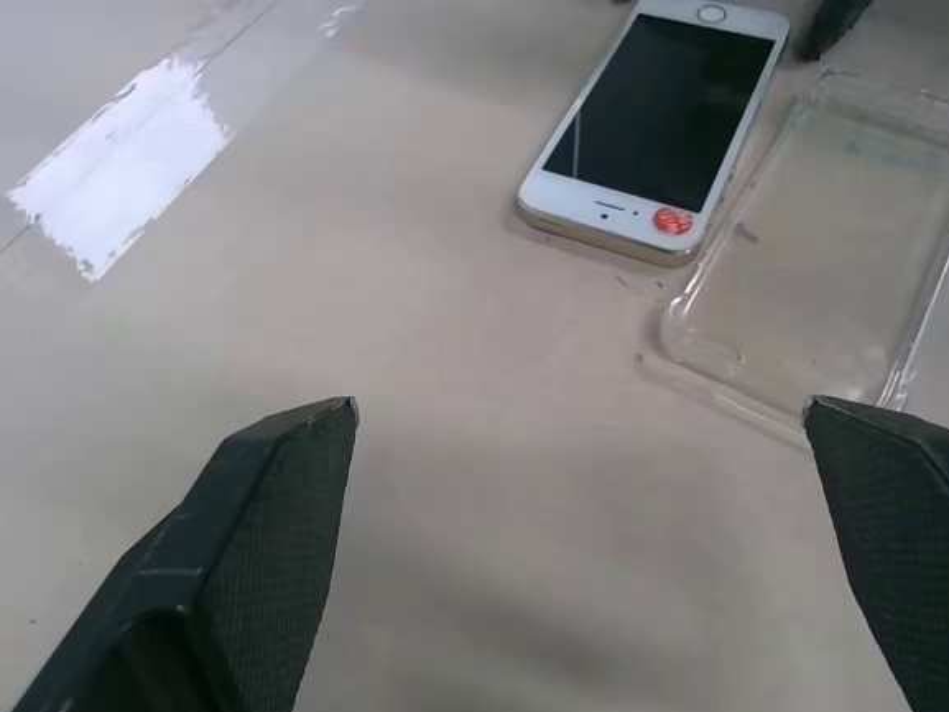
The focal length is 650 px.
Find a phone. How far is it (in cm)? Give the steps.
Position in the image: (653, 129)
Edges: (583, 90), (740, 154)
Size in the image = √((740 - 583)² + (154 - 90)²) = 170 px
Actual size ≈ 5.3 cm
Distance = focal length · actual size / size in the image = 650 · 5.3 / 170 = 20.3 cm
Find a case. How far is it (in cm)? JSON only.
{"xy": [839, 247], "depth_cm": 17.3}
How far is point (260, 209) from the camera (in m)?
0.193
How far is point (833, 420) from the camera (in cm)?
9.2
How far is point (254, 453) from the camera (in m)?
0.072
